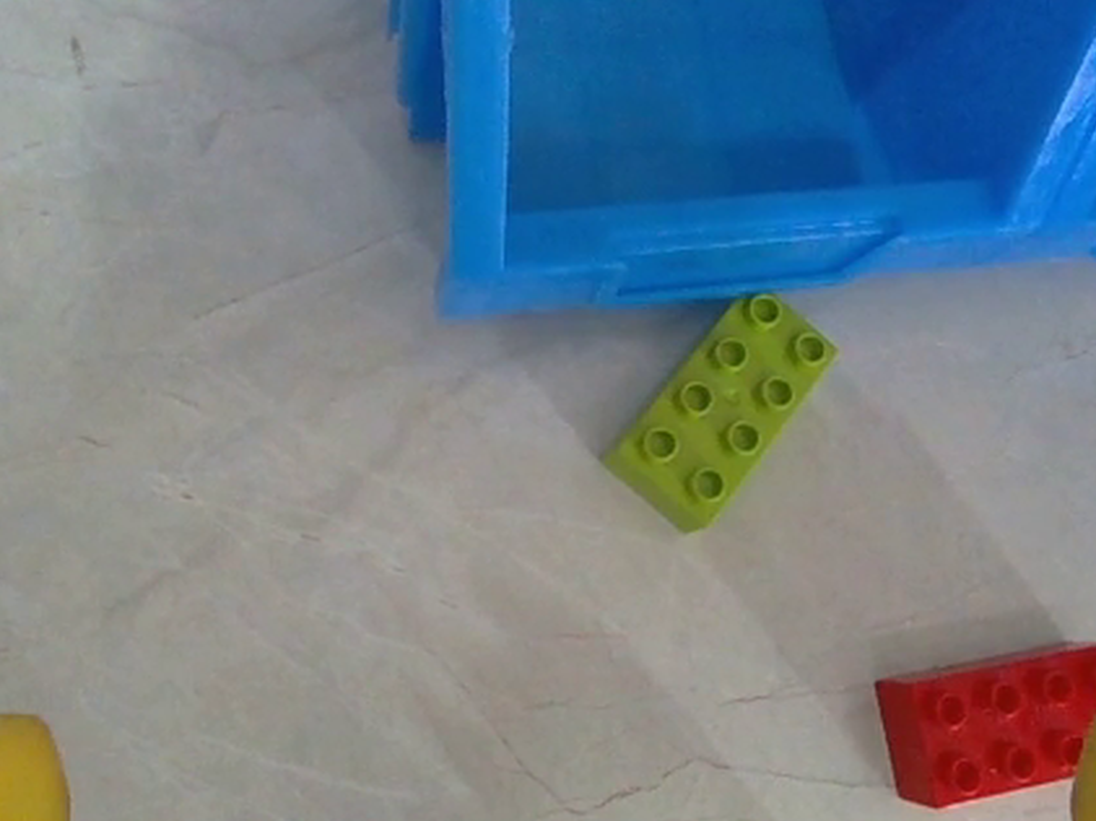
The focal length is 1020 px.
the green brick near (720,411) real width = 3.1 cm
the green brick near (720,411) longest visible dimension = 6.6 cm
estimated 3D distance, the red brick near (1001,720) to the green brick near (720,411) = 10.8 cm
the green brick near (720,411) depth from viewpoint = 27.0 cm
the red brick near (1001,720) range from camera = 26.4 cm
